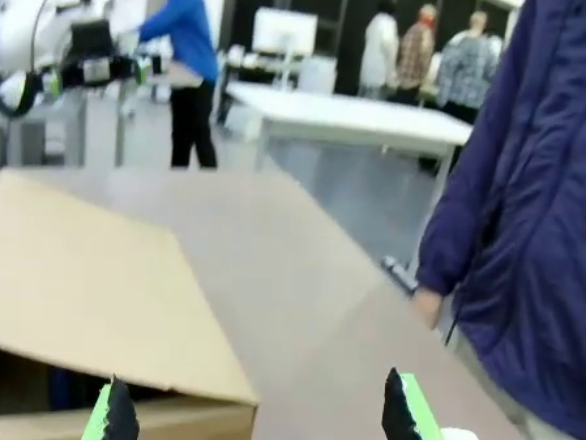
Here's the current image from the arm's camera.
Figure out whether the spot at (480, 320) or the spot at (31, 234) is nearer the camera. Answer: The spot at (31, 234) is nearer the lens.
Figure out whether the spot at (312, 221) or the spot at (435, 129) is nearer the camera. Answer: The spot at (312, 221) is nearer the lens.
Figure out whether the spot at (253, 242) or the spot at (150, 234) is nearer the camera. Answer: The spot at (150, 234) is nearer the lens.
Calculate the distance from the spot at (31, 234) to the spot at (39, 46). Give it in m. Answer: Around 0.37 m, point to point.
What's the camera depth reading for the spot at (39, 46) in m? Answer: 0.56 m or so.
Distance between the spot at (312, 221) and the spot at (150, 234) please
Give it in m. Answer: They're about 0.38 m apart.
